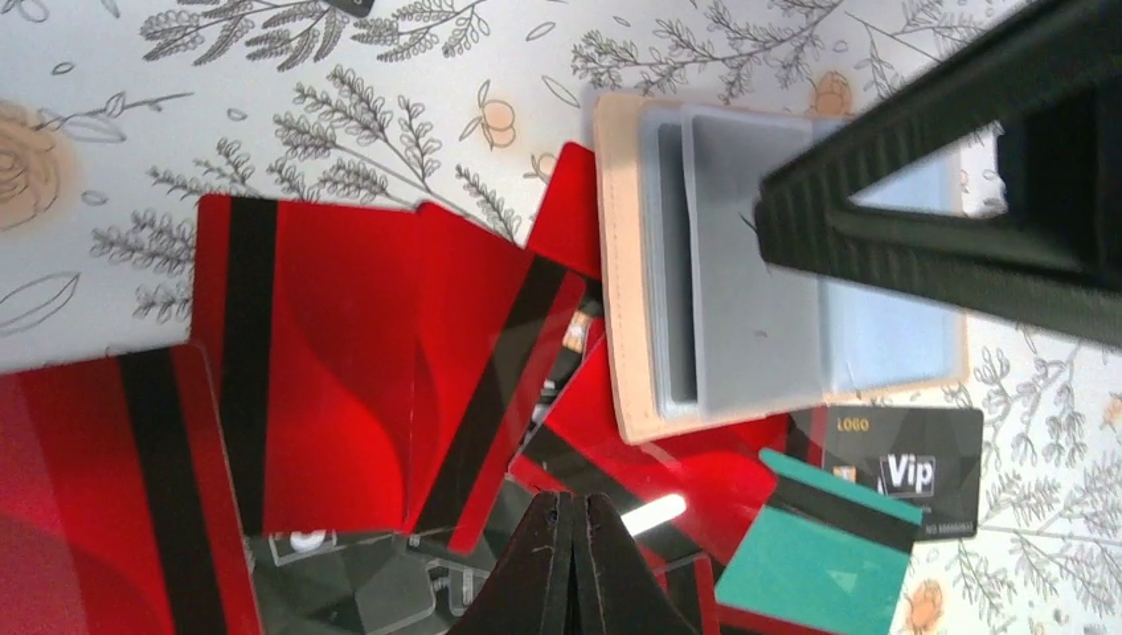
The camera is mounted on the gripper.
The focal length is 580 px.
Does the black card at pixel <905, 450> lie closer to the camera than the red VIP card at pixel <306, 267>, or farther from it?
Answer:
farther
The red VIP card at pixel <306, 267> is fixed in place; which horizontal direction should the black card at pixel <905, 450> be shifted to reach it?
Answer:
left
The red VIP card at pixel <306, 267> won't move. To reach it, does the black card at pixel <905, 450> go up or down in the image?
Answer:
up
